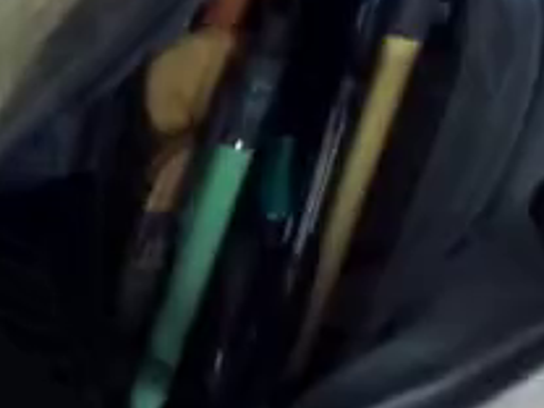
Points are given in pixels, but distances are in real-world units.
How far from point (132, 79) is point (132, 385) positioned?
0.260 ft

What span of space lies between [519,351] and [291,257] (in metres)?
0.06

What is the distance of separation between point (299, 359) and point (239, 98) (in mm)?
78

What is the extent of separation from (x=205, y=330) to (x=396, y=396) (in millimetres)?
57

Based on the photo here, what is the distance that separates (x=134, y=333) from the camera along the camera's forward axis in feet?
0.83

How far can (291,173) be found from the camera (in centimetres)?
24.9

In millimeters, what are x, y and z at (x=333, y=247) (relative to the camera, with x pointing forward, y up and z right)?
(259, -11, 15)

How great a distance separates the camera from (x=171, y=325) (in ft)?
0.83

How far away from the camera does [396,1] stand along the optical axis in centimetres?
23.3

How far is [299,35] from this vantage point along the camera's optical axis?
23.9 centimetres

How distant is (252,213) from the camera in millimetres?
249

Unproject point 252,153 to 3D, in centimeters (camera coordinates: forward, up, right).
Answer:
(23.8, 1.3, -0.5)

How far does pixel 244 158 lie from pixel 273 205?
1.8cm

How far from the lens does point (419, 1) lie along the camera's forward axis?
233 millimetres

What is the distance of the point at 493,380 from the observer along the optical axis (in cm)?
22.8

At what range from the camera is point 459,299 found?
0.768ft

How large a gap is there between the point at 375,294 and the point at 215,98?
71mm

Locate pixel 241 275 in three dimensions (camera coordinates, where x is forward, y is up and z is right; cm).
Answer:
(25.5, -1.9, -0.8)
